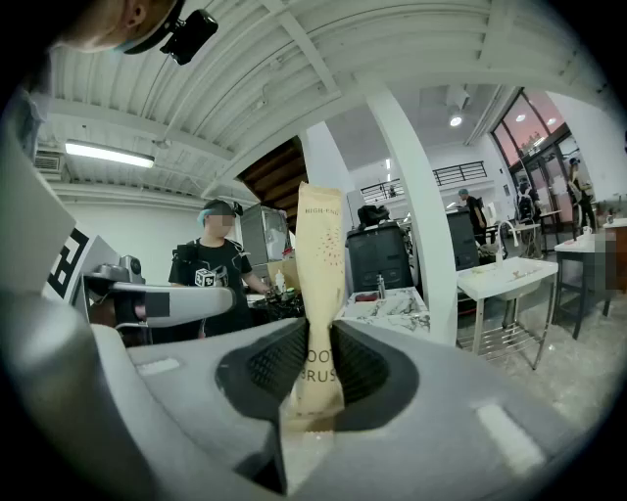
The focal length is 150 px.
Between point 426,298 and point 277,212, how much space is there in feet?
6.94

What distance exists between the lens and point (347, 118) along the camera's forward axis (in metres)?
3.68

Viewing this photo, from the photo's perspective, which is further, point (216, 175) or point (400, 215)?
point (400, 215)

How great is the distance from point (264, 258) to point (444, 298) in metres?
1.93

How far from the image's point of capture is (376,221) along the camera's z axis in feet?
4.53

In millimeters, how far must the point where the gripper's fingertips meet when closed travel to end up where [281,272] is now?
1378

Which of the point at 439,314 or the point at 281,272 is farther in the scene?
the point at 281,272

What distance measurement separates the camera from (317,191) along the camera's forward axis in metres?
0.14

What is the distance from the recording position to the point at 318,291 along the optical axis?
11.1cm

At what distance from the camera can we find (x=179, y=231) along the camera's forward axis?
2.37m

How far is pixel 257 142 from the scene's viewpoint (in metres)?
1.58

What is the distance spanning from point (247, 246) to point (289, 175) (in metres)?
1.37

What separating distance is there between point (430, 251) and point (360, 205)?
6.263 ft

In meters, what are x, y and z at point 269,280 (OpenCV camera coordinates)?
(-0.500, 0.360, 1.494)

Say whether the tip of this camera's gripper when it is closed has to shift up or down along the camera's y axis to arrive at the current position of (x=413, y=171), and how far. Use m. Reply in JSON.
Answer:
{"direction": "up", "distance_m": 0.585}

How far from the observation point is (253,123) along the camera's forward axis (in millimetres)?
1483

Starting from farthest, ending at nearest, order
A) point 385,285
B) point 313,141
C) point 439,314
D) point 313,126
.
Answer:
1. point 313,126
2. point 313,141
3. point 385,285
4. point 439,314

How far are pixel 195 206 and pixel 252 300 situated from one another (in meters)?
2.78

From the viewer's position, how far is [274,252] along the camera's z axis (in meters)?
1.96

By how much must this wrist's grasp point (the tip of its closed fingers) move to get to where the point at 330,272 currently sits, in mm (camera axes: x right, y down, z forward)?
(17, -32, 9)

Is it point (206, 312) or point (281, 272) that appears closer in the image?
point (206, 312)

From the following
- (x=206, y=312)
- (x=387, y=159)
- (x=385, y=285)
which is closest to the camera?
(x=206, y=312)

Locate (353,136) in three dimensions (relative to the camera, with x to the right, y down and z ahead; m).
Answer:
(1.261, -3.885, 4.464)

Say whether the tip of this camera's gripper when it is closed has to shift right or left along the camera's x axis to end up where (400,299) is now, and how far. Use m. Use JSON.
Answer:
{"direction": "right", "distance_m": 0.551}

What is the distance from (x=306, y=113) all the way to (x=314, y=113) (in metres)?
0.10

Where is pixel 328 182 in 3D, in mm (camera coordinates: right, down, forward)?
(144, -819, 1811)

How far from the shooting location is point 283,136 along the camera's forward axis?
5.152ft
